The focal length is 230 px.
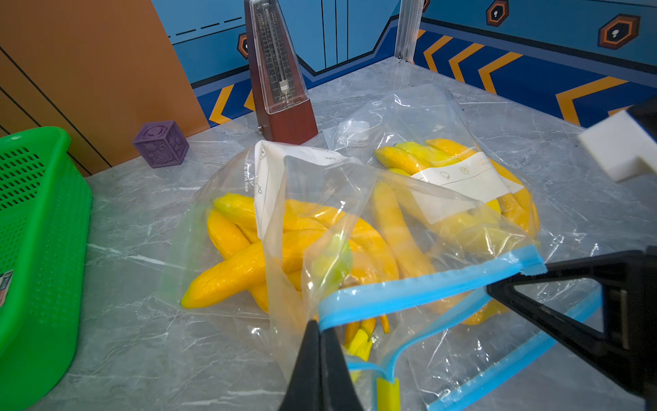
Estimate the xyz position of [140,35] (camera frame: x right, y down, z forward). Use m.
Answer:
(-0.300, -0.258, 0.380)

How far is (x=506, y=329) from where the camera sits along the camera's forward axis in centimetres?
21.9

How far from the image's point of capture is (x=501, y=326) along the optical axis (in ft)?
0.726

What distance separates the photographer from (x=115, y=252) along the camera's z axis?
1.027ft

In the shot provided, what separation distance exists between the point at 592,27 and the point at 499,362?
538 millimetres

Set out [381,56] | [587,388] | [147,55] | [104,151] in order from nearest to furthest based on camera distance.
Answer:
[587,388] < [147,55] < [104,151] < [381,56]

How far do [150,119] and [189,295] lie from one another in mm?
401

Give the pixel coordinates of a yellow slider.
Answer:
(386, 390)

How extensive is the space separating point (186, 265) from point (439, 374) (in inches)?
11.70

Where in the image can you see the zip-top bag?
(284,220)

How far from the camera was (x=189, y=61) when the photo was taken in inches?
17.25

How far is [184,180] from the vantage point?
15.55 inches

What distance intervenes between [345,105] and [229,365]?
0.472 m

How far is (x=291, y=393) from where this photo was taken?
6.1 centimetres

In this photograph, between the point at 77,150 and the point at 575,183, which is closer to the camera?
the point at 575,183

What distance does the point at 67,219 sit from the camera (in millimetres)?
283

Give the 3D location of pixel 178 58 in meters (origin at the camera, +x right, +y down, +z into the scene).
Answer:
(-0.265, -0.248, 0.426)

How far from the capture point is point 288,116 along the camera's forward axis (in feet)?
1.282

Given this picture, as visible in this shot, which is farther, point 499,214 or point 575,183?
point 575,183
